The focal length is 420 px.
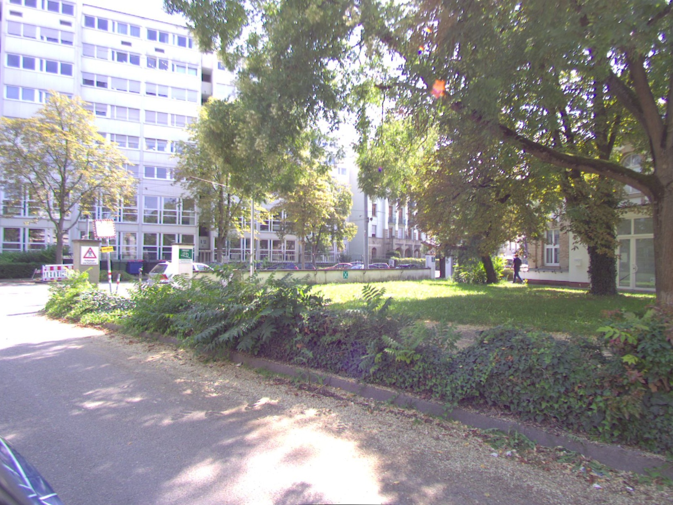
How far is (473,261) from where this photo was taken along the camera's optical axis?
68.9ft

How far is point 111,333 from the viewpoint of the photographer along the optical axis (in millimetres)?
8061

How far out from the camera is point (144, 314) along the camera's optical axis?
7.61 m

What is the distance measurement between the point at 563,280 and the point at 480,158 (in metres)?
12.8

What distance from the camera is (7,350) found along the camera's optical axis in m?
6.85

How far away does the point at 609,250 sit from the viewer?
11.9m

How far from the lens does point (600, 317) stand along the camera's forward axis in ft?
26.5

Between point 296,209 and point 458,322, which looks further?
point 296,209

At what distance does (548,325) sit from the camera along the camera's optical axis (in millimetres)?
7580

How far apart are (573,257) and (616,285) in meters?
7.64

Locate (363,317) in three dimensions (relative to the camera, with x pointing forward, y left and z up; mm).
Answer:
(9358, -613, -1418)

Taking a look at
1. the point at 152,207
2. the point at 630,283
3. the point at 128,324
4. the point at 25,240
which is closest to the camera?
the point at 128,324

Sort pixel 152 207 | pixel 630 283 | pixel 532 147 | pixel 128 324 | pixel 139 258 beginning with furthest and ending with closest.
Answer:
1. pixel 152 207
2. pixel 139 258
3. pixel 630 283
4. pixel 532 147
5. pixel 128 324

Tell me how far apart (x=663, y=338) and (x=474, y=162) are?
7.69m

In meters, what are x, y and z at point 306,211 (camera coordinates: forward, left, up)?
(25.41, 1.77, 2.42)

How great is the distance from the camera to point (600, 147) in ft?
46.8

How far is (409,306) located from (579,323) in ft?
13.7

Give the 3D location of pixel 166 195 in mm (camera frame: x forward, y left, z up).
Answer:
(44080, 17652, 5783)

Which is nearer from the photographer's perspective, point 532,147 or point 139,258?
point 532,147

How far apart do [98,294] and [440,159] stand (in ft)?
34.7

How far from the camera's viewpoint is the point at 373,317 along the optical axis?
30.9 feet

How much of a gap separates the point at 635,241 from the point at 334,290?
13.7 m

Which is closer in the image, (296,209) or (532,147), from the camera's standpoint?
(532,147)
